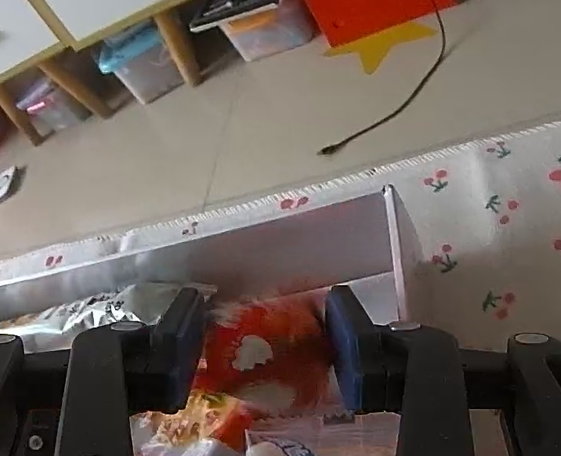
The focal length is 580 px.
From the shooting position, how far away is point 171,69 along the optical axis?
1057 millimetres

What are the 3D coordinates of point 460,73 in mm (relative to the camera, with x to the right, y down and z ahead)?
(246, -206, 749)

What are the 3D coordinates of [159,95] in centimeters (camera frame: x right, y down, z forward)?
(-23.5, -25.3, 109.8)

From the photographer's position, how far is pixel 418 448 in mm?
65

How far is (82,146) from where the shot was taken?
1124 millimetres

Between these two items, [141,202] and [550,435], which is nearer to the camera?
[550,435]

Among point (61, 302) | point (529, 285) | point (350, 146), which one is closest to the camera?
point (529, 285)

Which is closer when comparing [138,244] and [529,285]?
[529,285]

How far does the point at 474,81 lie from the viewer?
727 millimetres

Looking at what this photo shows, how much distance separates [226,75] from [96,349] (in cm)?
98.8

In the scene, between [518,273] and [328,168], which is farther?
[328,168]

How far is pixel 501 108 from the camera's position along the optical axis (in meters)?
0.679

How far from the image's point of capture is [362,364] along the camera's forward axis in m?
0.094

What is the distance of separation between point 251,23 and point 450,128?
1.339 ft

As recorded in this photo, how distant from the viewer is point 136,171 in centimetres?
97.9

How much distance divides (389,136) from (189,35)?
1.564 feet

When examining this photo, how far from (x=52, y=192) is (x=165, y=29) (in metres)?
0.385

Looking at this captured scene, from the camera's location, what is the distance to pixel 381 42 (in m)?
0.871

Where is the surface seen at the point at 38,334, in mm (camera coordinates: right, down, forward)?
(-102, 47, 232)

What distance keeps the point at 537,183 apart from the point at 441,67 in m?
0.611

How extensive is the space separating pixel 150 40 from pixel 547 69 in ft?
2.236

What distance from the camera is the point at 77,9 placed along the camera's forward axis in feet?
2.991

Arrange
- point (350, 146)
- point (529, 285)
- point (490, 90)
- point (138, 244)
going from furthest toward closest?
point (350, 146) → point (490, 90) → point (138, 244) → point (529, 285)
